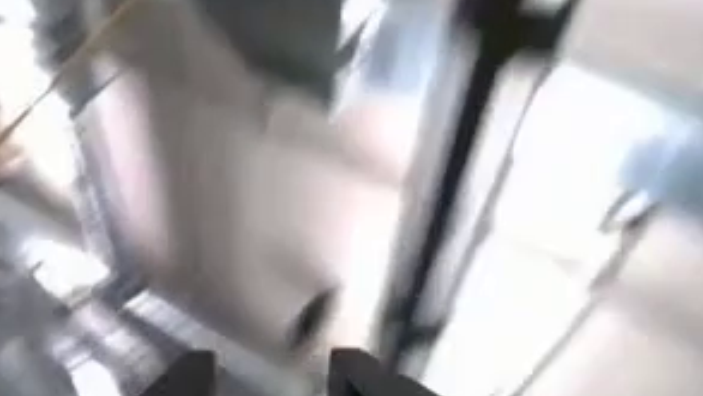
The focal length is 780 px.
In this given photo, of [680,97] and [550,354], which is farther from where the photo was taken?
[550,354]

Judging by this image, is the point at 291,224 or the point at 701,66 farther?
the point at 291,224

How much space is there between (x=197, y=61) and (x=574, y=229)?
1229 mm

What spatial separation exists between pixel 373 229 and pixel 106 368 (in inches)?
94.84

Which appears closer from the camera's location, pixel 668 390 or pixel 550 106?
pixel 550 106

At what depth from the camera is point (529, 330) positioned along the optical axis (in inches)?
97.65

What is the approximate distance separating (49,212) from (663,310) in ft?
8.582

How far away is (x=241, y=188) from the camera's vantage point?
9.116 feet

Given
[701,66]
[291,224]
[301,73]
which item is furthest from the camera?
[291,224]

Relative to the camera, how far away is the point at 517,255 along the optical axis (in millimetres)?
2290

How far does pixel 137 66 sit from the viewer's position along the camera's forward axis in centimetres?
260.4

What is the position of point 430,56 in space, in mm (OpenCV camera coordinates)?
(194, -369, 2141)

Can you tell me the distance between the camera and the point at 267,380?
3670mm

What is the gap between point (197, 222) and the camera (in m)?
3.007

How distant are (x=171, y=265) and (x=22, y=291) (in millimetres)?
1387

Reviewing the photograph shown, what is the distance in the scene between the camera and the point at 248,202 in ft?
9.269

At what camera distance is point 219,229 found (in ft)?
9.784

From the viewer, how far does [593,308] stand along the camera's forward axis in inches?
90.83

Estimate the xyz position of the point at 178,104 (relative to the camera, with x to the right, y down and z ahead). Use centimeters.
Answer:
(-59.8, -32.4, 264.8)

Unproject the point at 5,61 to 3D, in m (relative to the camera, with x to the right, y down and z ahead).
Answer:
(-1.339, -0.540, 2.863)

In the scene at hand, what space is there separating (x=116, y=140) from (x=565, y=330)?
1.694 meters

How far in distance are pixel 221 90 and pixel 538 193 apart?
3.391ft

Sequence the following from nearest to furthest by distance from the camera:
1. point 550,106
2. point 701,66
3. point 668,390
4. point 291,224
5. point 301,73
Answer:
point 701,66, point 550,106, point 301,73, point 668,390, point 291,224
